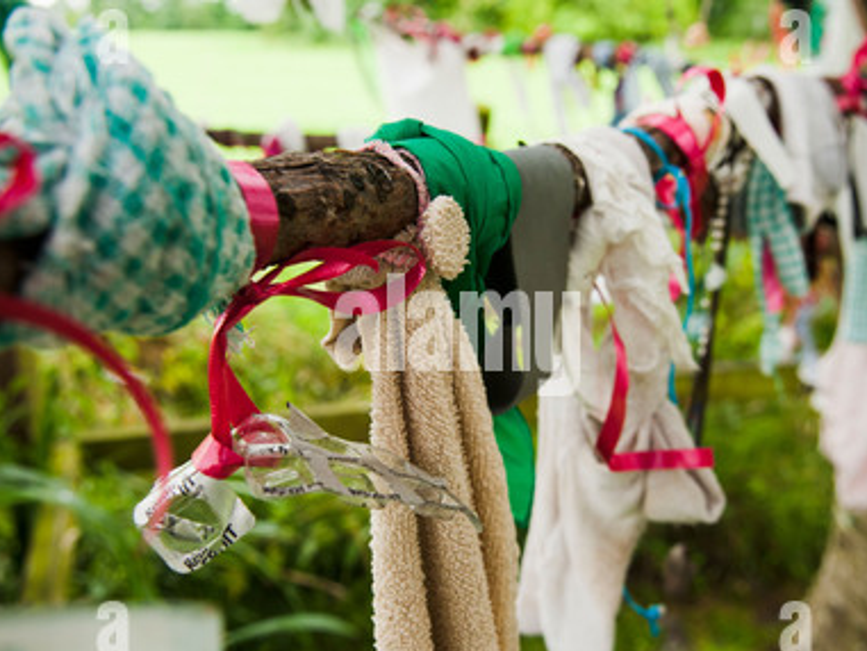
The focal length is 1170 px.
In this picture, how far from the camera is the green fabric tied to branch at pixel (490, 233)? Approximately 27.6in.
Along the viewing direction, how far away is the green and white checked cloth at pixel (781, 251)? It's 42.5in away.
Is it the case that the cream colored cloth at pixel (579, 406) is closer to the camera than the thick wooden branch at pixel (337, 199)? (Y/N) N.
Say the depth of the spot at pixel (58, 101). It's roughly 20.1in from the lens.
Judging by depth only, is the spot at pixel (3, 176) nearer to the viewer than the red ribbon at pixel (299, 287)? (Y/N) Y.
